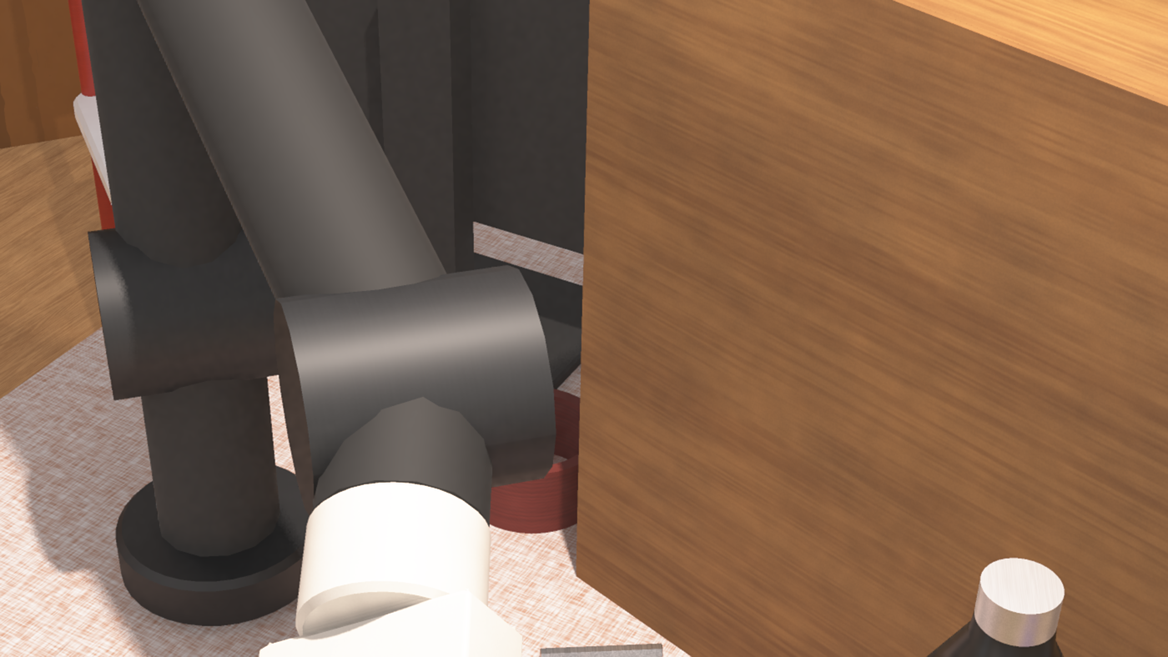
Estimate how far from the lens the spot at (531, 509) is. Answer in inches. 45.4 in.
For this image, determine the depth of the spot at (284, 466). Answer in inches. 47.8 in.
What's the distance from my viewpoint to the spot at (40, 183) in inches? 130.0 in.
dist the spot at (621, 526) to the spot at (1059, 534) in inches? 12.3 in.
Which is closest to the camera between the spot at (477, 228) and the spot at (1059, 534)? The spot at (1059, 534).
